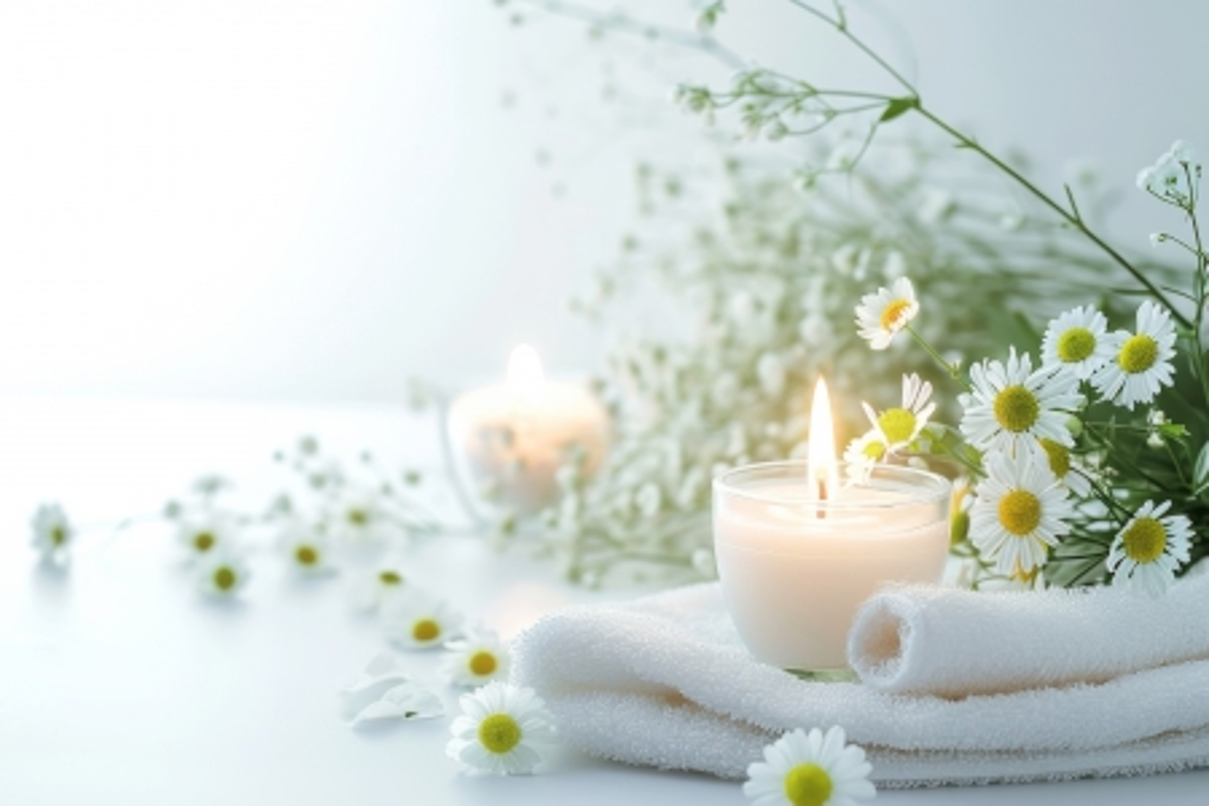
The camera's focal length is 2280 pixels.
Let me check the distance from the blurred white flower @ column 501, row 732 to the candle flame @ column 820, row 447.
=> Looks like 13.9 cm.
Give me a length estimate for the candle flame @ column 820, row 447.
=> Roughly 3.8 cm.
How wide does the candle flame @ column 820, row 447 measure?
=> Around 0.8 cm, I'd say.
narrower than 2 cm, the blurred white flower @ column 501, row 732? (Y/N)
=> N.
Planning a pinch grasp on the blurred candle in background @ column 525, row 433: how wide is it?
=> That'd be about 6.7 cm.
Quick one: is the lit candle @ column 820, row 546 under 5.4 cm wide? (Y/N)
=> N.
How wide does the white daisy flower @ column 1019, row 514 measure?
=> I'd estimate 3.6 cm.
